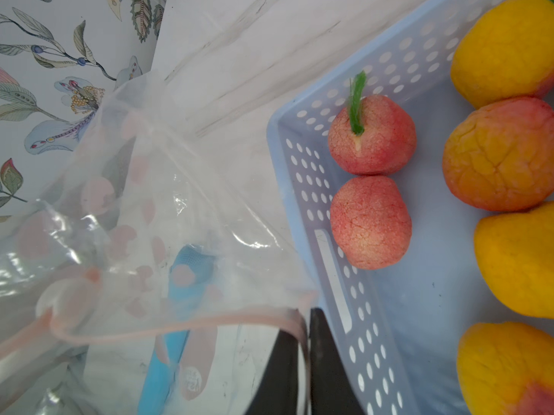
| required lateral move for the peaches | right |
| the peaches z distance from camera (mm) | 173 |
